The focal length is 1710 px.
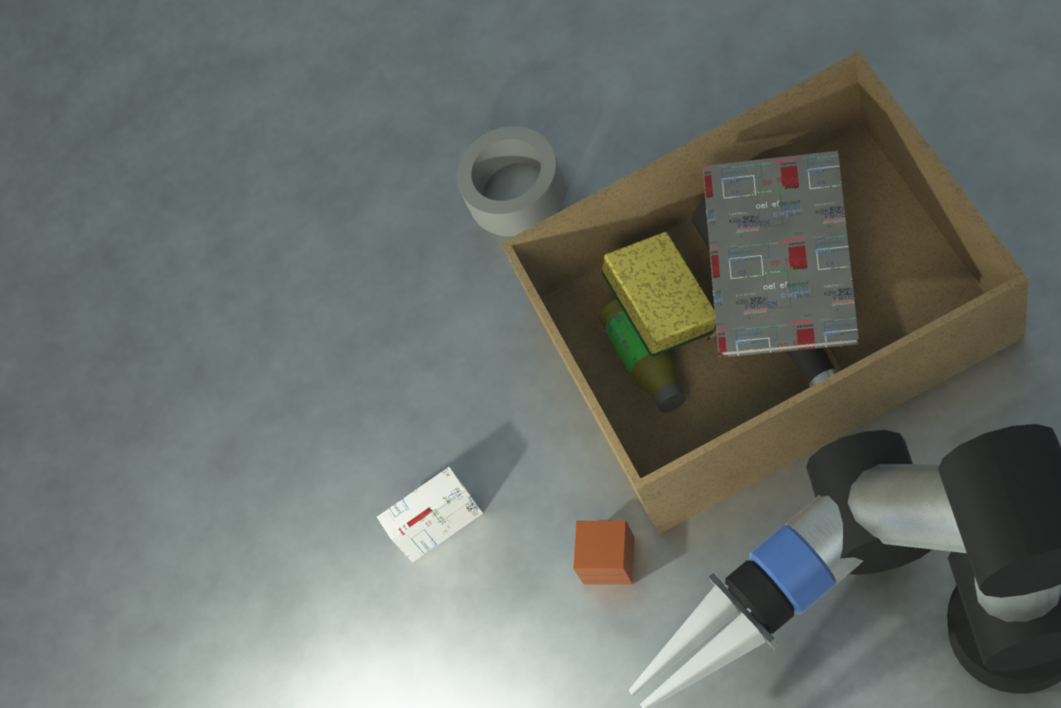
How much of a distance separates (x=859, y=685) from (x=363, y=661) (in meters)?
0.47

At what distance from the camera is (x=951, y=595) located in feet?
4.98

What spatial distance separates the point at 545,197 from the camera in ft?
5.87

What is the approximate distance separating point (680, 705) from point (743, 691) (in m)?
0.06

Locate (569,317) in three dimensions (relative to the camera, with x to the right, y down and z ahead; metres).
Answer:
(0.041, -0.037, 1.761)

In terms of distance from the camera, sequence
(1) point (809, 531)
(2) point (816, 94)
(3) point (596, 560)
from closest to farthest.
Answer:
(1) point (809, 531) < (3) point (596, 560) < (2) point (816, 94)

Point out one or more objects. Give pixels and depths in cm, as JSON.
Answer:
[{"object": "block", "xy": [603, 552], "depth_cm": 159.4}, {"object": "book", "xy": [779, 254], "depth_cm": 162.2}]

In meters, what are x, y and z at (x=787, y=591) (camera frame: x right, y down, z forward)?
(0.220, 0.203, 1.463)

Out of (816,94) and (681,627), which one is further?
(816,94)

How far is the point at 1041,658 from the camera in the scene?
56.66 inches

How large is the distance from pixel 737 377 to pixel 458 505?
30.2cm

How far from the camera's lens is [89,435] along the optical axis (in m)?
1.84

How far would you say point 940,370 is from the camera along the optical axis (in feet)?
5.30

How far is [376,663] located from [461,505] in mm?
173

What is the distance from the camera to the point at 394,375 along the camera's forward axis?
5.848ft

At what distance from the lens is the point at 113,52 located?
2.07m

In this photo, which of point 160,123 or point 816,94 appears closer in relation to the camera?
point 816,94

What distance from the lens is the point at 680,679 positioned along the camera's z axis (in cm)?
147.1
